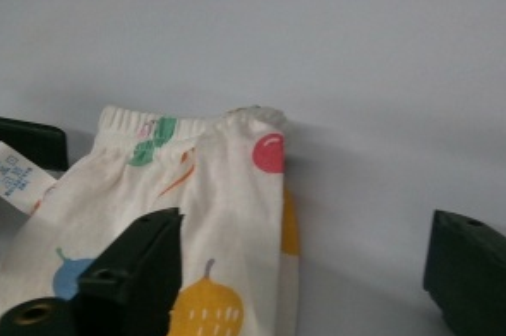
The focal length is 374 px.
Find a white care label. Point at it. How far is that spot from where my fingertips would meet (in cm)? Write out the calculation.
Where the fingertips would meet: pixel (296, 225), depth ≈ 11.2 cm
White care label: pixel (9, 179), depth ≈ 16.9 cm
Forward = object depth - fingertip depth = 16.9 - 11.2 = 5.7 cm
Right of the fingertips ≈ -12.6 cm
Down from the fingertips ≈ -1.8 cm
Straight-line distance = sqrt(forward^2 + right^2 + down^2) = sqrt(5.7^2 + (-12.6)^2 + (-1.8)^2) = 13.9 cm
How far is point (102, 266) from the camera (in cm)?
6.9
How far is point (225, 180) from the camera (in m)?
0.120
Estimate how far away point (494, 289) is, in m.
0.068
